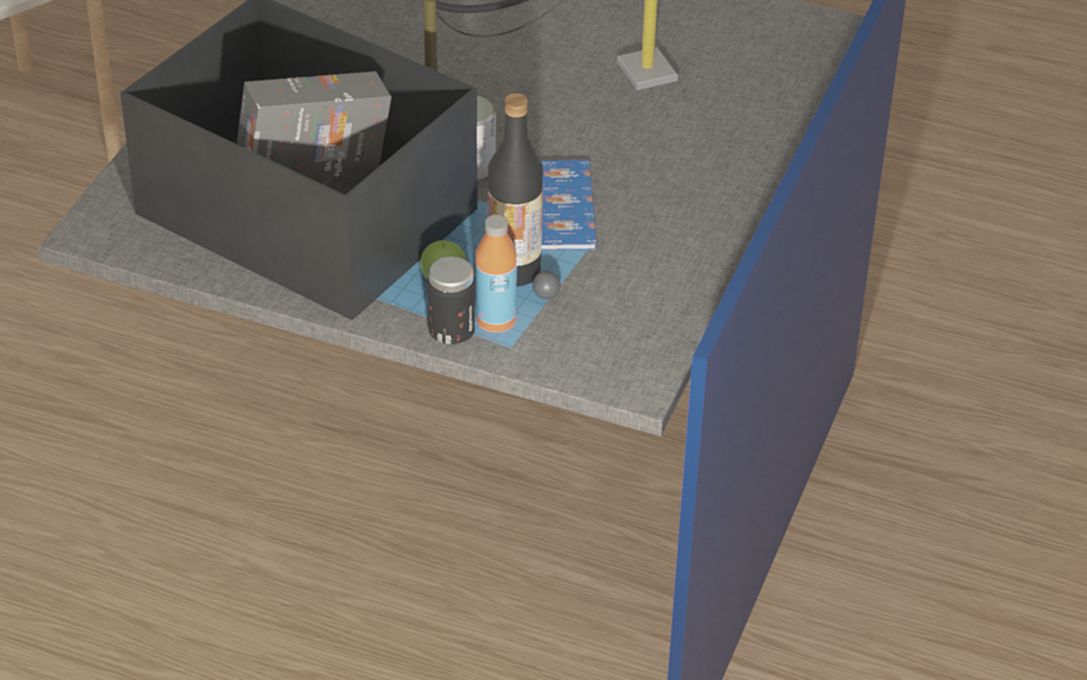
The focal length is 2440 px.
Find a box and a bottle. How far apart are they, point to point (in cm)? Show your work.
Box: pixel (317, 123), depth: about 341.1 cm
Bottle: pixel (518, 189), depth: about 334.2 cm
Gap across the image: about 29.8 cm
Depth gap = 341.1 - 334.2 = 6.9 cm
Distance = sqrt(gap across the image^2 + depth gap^2) = sqrt(29.8^2 + 6.9^2) = 30.6 cm
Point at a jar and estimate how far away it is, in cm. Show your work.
Position in the image: (451, 300)
Edge pixels: (451, 257), (451, 343)
Size in the image = 343 - 257 = 86 px
Actual size: about 12.2 cm
Distance from the camera = focal length * actual size / size in the image = 2440 * 12.2 / 86 = 346.1 cm
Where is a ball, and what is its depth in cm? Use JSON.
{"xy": [546, 285], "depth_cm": 341.6}
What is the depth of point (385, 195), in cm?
334.4
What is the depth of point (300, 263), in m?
3.400
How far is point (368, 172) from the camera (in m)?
3.508
